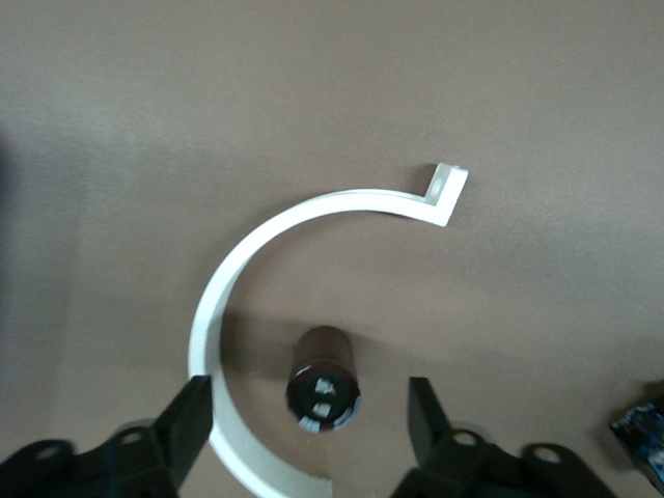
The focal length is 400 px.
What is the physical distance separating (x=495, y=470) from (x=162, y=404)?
166 millimetres

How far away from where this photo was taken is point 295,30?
177mm

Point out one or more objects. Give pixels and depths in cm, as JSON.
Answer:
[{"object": "white curved clamp", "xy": [272, 233], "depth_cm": 16.6}, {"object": "capacitor", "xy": [324, 382], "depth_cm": 15.3}]

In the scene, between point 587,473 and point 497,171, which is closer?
point 587,473

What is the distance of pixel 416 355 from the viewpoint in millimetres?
200

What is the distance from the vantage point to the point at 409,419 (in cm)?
15.3

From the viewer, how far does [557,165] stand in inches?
7.33

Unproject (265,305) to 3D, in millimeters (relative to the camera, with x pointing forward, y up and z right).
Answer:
(195, -25, -34)

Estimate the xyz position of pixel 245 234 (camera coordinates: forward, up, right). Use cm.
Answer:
(19.1, 0.9, -4.3)

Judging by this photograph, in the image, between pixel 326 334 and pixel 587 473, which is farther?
pixel 326 334

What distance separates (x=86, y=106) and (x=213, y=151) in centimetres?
6.1

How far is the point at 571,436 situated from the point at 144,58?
278mm

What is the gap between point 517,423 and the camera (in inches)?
8.12

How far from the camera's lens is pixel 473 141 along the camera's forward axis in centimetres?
18.4

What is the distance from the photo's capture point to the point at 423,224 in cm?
19.0

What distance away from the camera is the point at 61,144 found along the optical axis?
0.18 m

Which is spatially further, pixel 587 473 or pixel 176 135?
pixel 176 135

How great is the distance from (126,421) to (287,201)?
14.2cm
